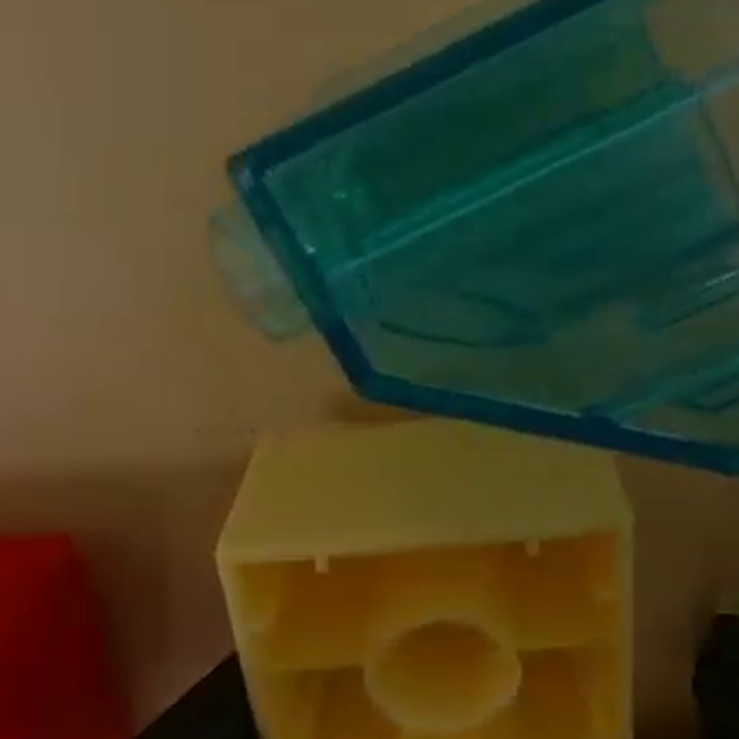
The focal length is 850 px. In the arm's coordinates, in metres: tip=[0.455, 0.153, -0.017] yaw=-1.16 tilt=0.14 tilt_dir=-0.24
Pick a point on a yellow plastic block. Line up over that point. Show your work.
Yellow plastic block: at (441, 642)
Spot straight below the gripper: (502, 664)
Offset right in the picture ≈ -0.006 m
Offset up in the picture ≈ 0.016 m
Picture right, in the arm's axes = (cos(yaw), sin(yaw)) = (cos(-1.16), sin(-1.16)) = (0.399, -0.917)
Picture up, in the arm's axes = (-sin(yaw), cos(yaw)) = (0.917, 0.399)
Move = offset right · picture right + offset up · picture up = -0.006 · (0.399, -0.917) + 0.016 · (0.917, 0.399) = (0.012, 0.012) m
Target = tip + move = (0.455, 0.153) + (0.012, 0.012) = (0.467, 0.165) m
Length of the move = √(0.012² + 0.012²) = 0.017 m
Lined up already (within 0.02 m)? 0.017 < 0.02, so yes
